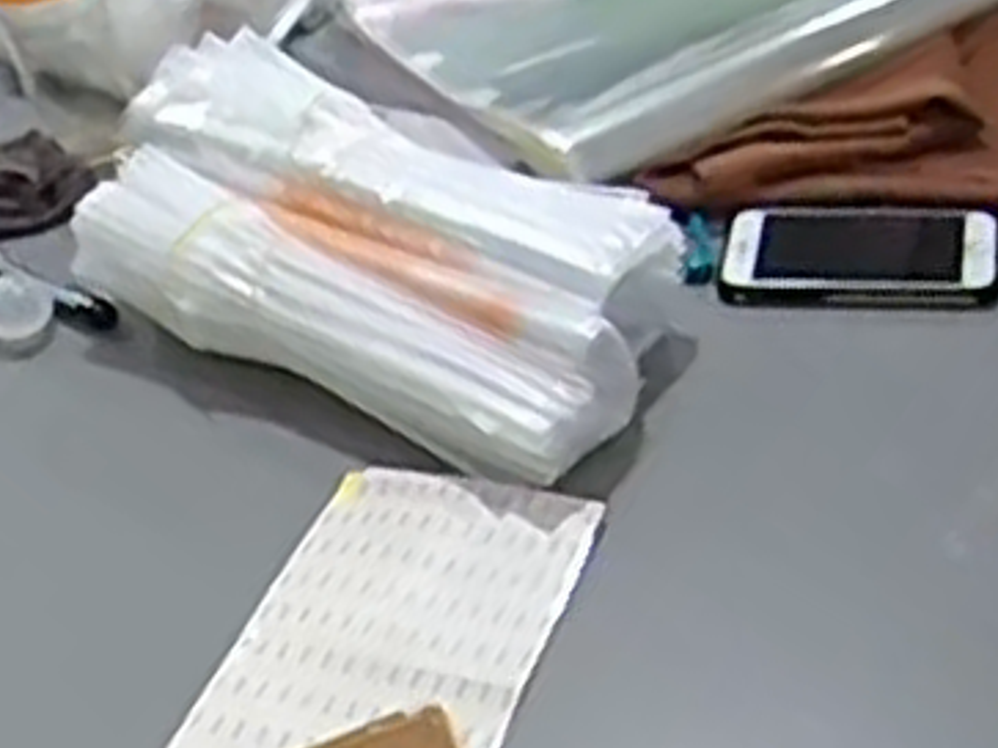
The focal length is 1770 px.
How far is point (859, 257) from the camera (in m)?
0.889
